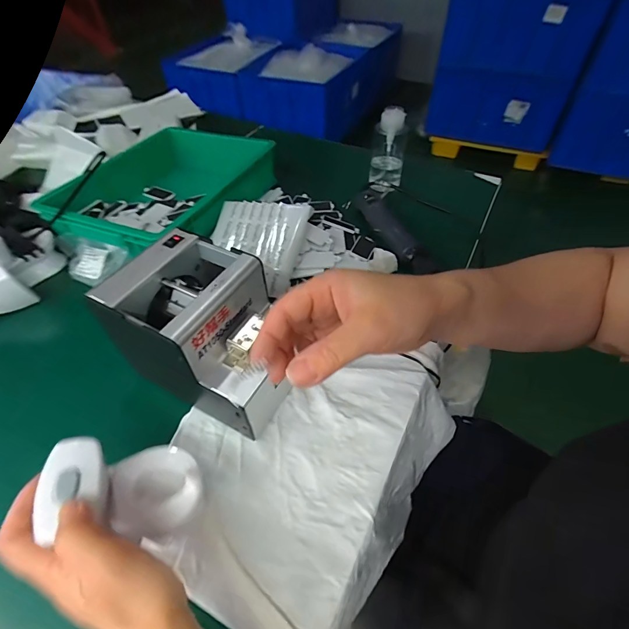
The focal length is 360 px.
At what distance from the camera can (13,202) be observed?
2.247 ft

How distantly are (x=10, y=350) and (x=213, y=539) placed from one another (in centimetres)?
45.6

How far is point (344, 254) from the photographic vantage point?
0.56m

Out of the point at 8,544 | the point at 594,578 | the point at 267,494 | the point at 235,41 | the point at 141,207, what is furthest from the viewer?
the point at 235,41

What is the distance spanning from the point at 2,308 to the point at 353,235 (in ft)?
1.73

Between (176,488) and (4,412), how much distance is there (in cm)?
42.8

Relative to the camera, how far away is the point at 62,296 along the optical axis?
0.56 metres

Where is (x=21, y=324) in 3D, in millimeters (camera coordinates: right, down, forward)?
(-447, 16, 550)

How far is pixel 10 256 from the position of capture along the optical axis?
1.662 feet

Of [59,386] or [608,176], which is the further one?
[608,176]

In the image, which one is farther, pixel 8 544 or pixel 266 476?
pixel 266 476

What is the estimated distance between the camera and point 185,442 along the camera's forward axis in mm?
389

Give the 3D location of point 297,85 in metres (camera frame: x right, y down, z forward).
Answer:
(-0.078, -1.079, 1.702)

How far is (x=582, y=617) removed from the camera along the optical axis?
0.27 m

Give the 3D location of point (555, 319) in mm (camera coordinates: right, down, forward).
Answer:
(201, 4, 301)

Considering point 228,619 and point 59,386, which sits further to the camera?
point 59,386

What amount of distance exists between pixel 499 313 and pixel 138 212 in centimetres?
60.5

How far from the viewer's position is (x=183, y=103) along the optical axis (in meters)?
0.91

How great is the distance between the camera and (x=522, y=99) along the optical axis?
1.92 m

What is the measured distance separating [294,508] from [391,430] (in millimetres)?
129

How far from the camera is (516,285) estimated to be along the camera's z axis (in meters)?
0.28

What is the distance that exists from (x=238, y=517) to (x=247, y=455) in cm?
5.9

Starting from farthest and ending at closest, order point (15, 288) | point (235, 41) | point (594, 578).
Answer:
point (235, 41) → point (15, 288) → point (594, 578)
